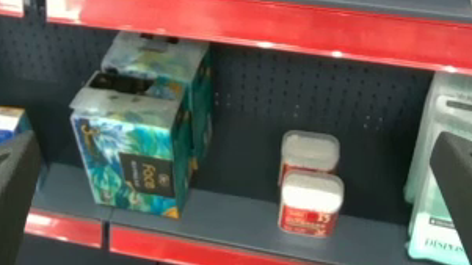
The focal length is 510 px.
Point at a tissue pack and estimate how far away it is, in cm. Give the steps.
Pixel: (129, 113)
Opposite edges: (77, 140), (188, 149)
Size in pixels = sqrt((188 - 77)^2 + (149 - 140)^2) = 111 px
True size ≈ 14.5 cm
Distance = focal length * true size / size in pixels = 510 * 14.5 / 111 = 66.6 cm
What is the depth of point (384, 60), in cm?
42.7
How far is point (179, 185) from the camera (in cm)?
70.0
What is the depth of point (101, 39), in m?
0.83
